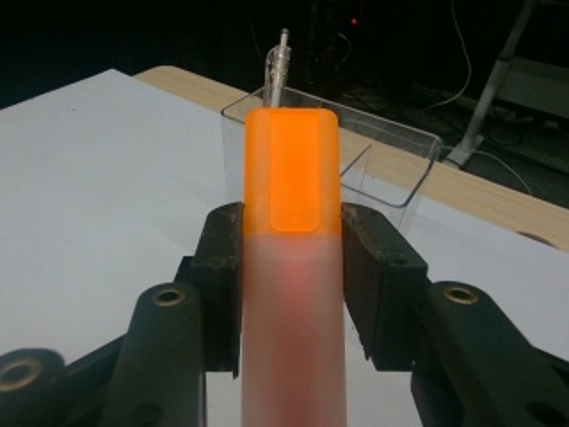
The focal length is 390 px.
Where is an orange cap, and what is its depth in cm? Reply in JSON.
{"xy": [292, 187], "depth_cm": 9.2}
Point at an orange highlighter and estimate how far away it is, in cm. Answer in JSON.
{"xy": [292, 328], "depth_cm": 8.4}
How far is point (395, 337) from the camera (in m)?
0.074
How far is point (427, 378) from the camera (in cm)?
6.8
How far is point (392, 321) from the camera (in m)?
0.073
